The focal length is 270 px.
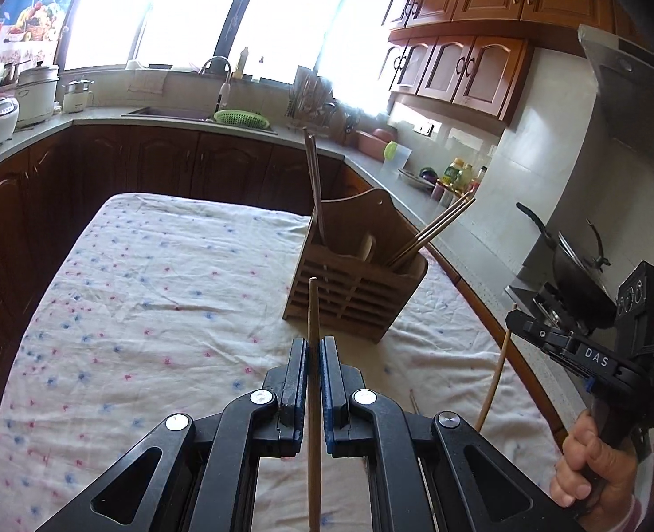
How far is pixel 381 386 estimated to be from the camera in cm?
31.4

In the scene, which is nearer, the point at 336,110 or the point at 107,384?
the point at 107,384

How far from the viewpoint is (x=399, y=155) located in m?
1.338

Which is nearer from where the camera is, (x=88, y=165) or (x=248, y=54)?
(x=88, y=165)

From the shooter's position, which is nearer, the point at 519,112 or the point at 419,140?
the point at 519,112

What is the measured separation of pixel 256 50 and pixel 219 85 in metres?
0.393

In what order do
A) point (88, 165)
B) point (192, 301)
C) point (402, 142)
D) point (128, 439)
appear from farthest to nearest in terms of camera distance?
point (402, 142) > point (88, 165) > point (192, 301) > point (128, 439)

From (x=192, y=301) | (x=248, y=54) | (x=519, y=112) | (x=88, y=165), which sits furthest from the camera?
(x=248, y=54)

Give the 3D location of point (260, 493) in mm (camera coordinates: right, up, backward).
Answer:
(-52, -191, -166)

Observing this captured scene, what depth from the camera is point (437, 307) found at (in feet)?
1.682

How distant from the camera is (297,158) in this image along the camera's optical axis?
4.078 feet

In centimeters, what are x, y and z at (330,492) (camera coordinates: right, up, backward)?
(0.7, -20.4, -18.6)

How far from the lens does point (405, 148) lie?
4.293 feet

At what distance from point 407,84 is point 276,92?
2.660 feet

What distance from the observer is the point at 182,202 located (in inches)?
19.33

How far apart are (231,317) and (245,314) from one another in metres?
0.021

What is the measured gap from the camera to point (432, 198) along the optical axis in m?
1.190

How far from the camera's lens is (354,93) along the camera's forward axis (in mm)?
1721

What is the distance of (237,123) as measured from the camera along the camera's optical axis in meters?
1.152

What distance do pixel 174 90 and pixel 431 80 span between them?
148.0cm

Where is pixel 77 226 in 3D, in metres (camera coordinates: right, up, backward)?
(-1.289, 0.224, -0.970)

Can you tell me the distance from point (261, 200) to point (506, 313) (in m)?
1.170

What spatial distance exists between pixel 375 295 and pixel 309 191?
112.0 centimetres
